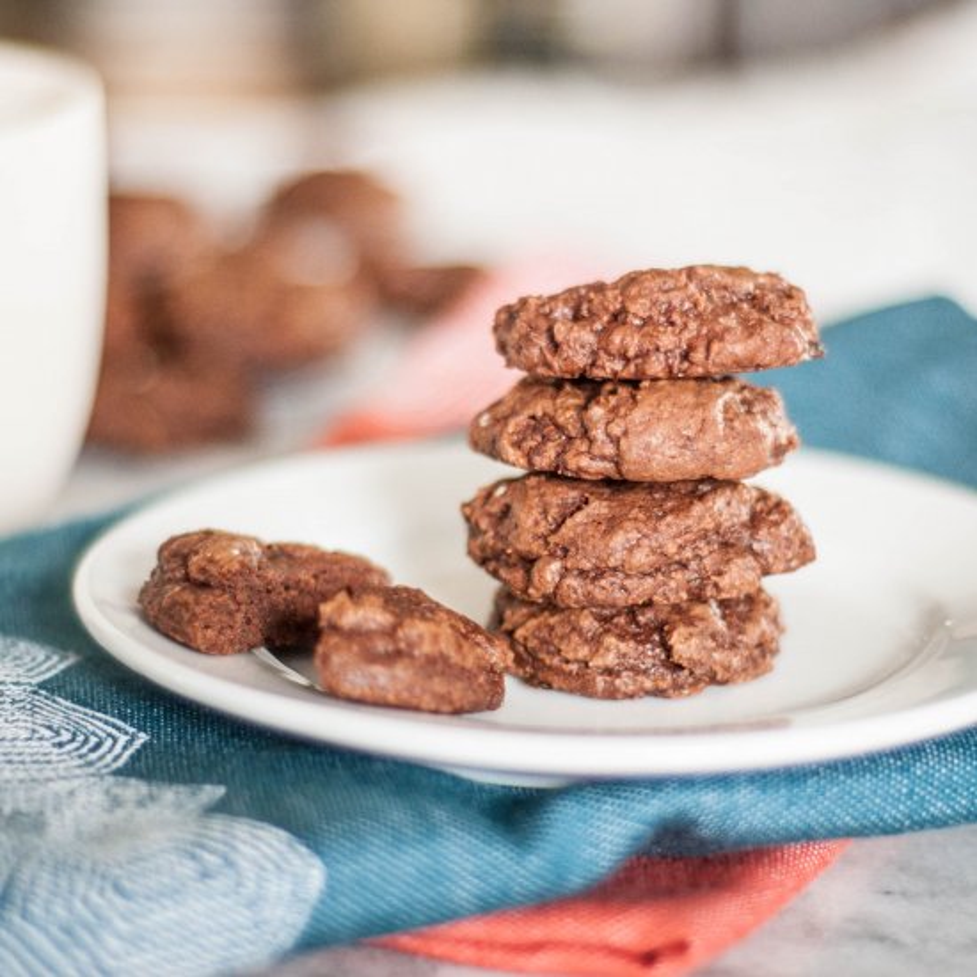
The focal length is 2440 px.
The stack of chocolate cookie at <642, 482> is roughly 5.8 cm across.
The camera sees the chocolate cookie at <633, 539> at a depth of 43.6 cm.
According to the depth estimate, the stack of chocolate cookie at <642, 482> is 44.5 cm from the camera.
